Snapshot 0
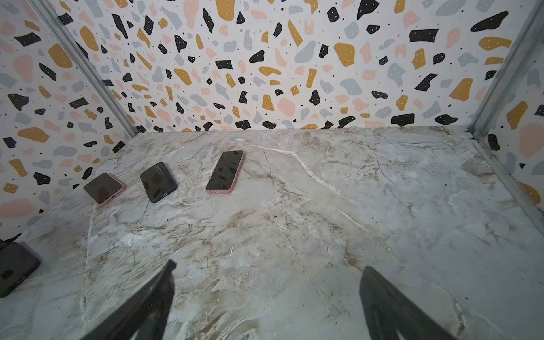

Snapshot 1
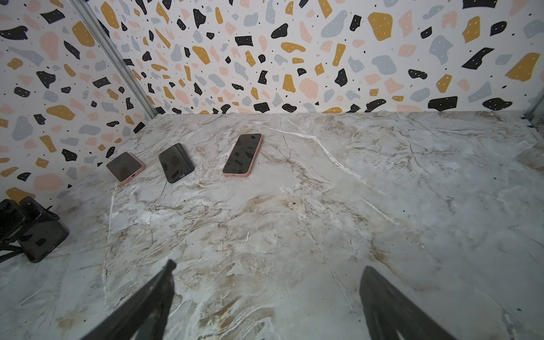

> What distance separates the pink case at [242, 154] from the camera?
Approximately 50.2 centimeters
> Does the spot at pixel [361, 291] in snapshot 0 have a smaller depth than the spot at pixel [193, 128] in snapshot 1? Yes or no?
Yes
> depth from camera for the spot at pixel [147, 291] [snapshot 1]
Approximately 7.6 centimeters
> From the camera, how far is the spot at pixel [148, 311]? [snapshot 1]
Approximately 7.4 centimeters
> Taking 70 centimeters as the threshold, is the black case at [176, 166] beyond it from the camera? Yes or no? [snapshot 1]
No
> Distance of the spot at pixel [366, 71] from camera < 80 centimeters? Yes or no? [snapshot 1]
Yes
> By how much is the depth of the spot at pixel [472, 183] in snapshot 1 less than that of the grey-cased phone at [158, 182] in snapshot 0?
21.5 centimeters
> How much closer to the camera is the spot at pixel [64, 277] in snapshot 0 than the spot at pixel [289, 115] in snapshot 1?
20.2 centimeters
